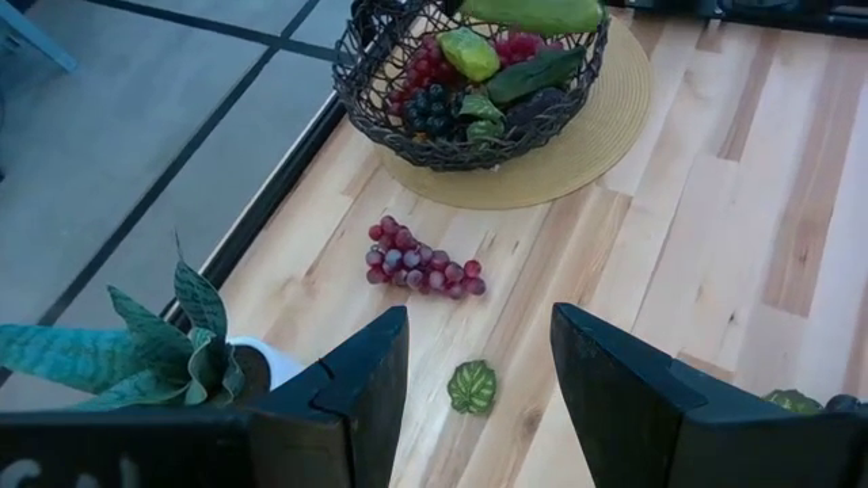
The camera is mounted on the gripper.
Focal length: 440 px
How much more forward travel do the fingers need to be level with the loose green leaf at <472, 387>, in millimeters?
249 mm
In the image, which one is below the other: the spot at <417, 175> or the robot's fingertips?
the robot's fingertips
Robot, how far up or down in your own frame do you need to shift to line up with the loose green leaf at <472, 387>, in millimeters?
down 209 mm
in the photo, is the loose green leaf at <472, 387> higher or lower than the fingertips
lower
